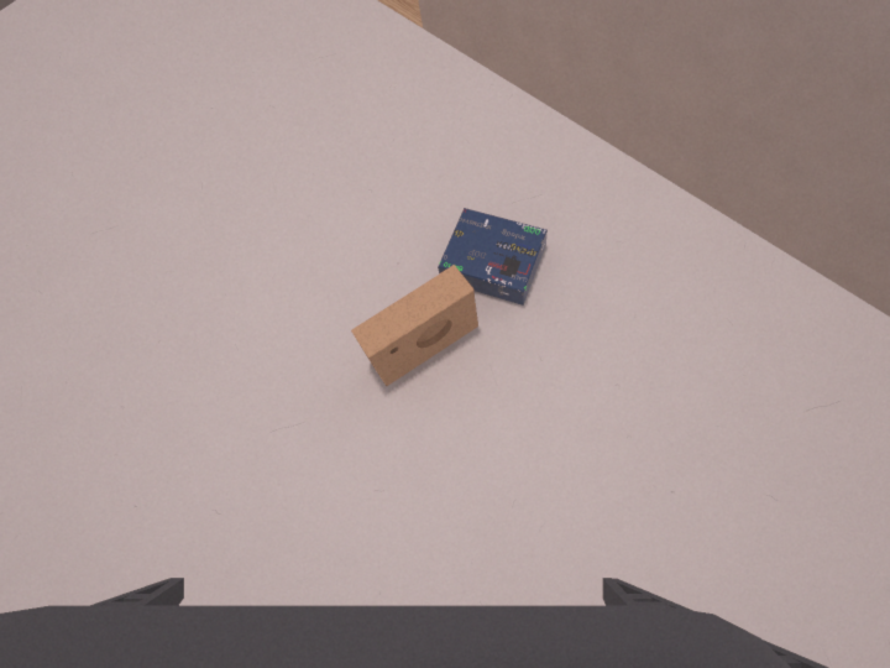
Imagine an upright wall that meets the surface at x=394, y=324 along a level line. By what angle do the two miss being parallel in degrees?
90 degrees
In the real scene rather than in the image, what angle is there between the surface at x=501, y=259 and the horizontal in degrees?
0 degrees
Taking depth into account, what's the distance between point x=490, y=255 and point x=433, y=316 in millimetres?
75 mm
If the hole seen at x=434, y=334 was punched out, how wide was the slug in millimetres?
27 mm
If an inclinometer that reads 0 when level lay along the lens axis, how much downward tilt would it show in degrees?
66 degrees
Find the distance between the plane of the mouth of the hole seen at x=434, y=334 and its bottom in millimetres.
5 mm
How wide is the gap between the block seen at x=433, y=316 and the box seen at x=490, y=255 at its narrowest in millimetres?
12 mm
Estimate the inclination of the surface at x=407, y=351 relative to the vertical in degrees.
0 degrees
